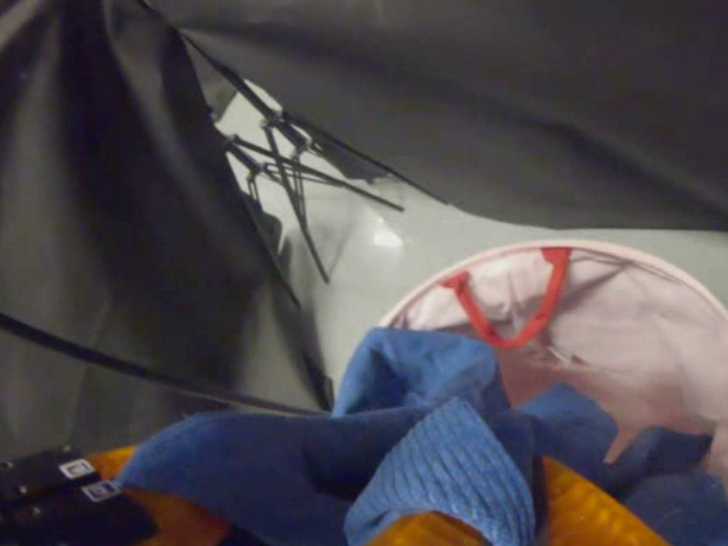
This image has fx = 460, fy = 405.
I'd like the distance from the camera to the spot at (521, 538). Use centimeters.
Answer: 8.3 centimeters.
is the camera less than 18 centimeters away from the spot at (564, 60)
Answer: No.
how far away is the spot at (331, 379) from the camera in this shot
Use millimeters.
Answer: 1065 millimeters.
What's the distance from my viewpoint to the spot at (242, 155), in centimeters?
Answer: 92.1 centimeters.
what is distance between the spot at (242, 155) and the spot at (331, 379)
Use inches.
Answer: 24.4 inches.
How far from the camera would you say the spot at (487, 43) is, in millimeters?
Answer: 429 millimeters.
